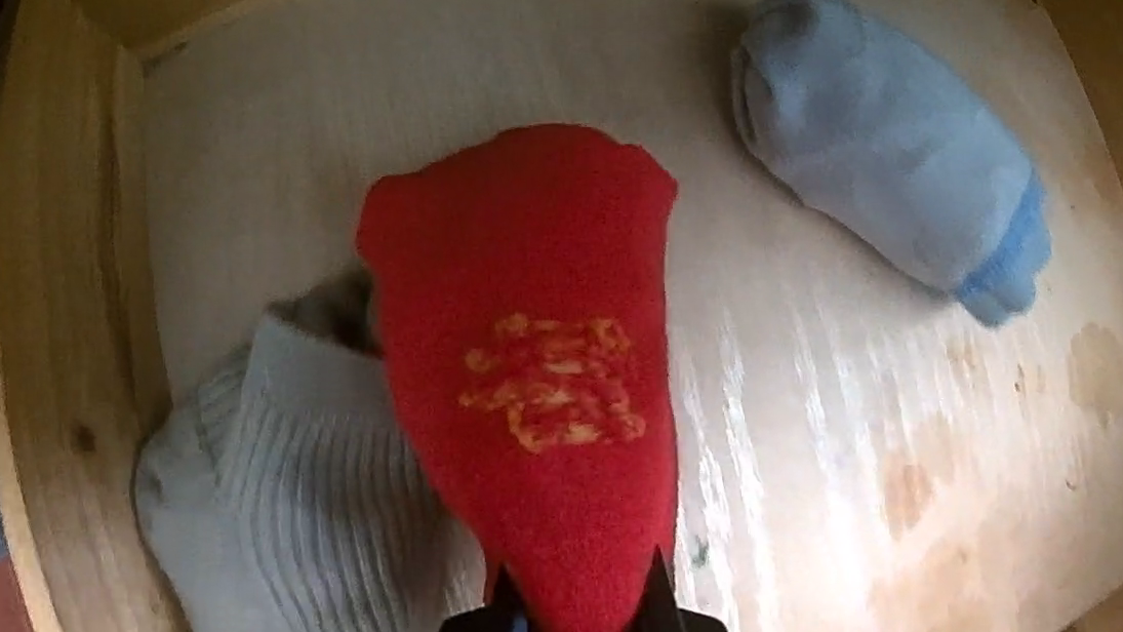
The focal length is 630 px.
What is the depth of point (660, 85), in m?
0.160
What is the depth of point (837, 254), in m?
0.162
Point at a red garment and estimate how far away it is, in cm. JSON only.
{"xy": [514, 260], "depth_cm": 10.5}
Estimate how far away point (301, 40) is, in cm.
15.2
